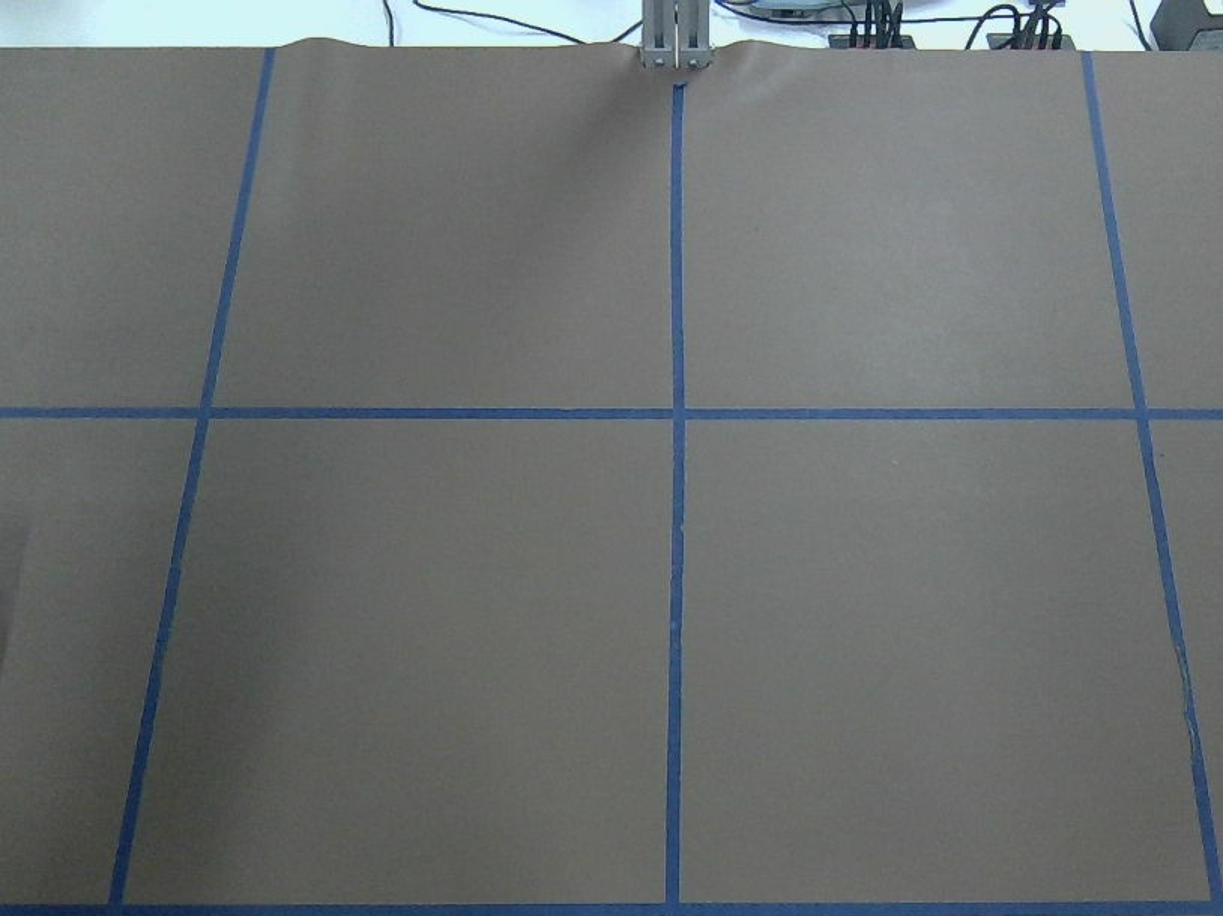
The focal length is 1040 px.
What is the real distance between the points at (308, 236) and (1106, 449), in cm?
74.2
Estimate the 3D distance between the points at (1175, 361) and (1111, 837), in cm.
42.5
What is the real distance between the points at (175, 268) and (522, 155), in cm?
33.2
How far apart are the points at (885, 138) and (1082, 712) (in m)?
0.57
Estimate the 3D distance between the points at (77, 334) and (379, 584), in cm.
37.6
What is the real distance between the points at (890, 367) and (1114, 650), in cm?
30.4
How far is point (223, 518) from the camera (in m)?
0.86
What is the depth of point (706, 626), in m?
0.83
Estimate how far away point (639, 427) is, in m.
0.90
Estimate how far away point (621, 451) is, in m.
0.89
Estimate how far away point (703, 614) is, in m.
0.83
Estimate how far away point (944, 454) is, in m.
0.89
